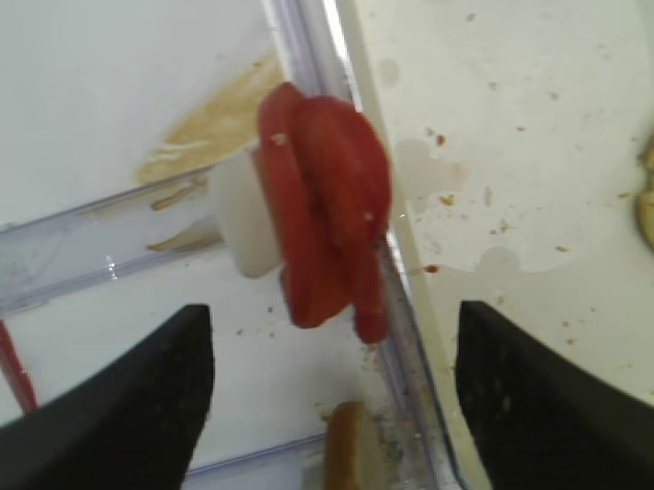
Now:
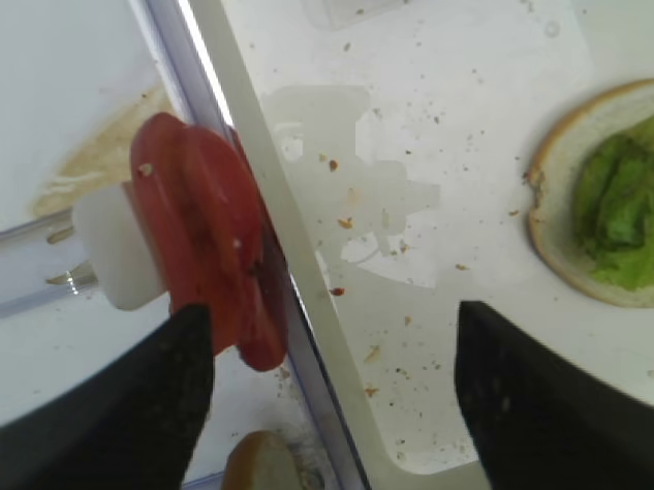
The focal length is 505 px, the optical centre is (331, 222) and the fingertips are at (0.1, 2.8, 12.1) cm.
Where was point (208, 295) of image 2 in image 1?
[316, 267]
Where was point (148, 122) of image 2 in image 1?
[275, 91]
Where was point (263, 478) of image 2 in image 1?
[362, 446]
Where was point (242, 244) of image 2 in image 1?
[374, 217]
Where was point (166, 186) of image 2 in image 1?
[296, 156]
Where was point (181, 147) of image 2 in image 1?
[302, 117]
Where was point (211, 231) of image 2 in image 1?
[327, 203]
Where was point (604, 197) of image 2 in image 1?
out of view
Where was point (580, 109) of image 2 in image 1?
out of view
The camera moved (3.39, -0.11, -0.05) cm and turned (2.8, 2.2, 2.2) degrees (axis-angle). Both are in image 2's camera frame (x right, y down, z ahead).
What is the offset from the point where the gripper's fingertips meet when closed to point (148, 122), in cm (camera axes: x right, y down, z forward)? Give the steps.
Match in image 1: (275, 91)
Lens distortion: small
Without the rotation = (275, 91) rotated by (-2.8, -2.2, -2.2) degrees = (252, 119)
Parallax in x = 252 − 148 = 104 px
Pixels from centre = 252 − 331 = -79 px
Depth = (focal length × move right − pixels from centre × move ahead) / parallax = (505 × 3.39 − (-79) × (-0.05)) / 104 = (1711.95 − 3.95) / 104 = 1708 / 104 = 16.4 cm
Right of the camera = (x − centre x) × depth / focal length = (148 − 331) × 16.4 / 505 = -5.9 cm
Down from the camera = (y − centre y) × depth / focal length = (122 − 222) × 16.4 / 505 = -3.2 cm
From the fingertips = (right, down, depth) − fingertips = (-5.9, -3.2, 16.4) − (0.1, 2.8, 12.1) = (-6.0, -6.0, 4.3) cm
If I closed now, would that point be between the fingertips? no
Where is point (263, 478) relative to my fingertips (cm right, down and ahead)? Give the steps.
Match in image 1: (362, 446)
Lens distortion: small
Without the rotation = (362, 446) rotated by (-2.8, -2.2, -2.2) degrees = (352, 475)
Parallax in x = 352 − 263 = 89 px
Pixels from centre = 352 − 331 = 21 px
Depth = (focal length × move right − pixels from centre × move ahead) / parallax = (505 × 3.39 − 21 × (-0.05)) / 89 = (1711.95 − (-1.05)) / 89 = 1713 / 89 = 19.2 cm
Right of the camera ≈ -2.5 cm
Down from the camera ≈ 9.6 cm
From the fingertips = (right, down, depth) − fingertips = (-2.5, 9.6, 19.2) − (0.1, 2.8, 12.1) = (-2.6, 6.8, 7.1) cm
If I closed now, would that point be between the fingertips? no
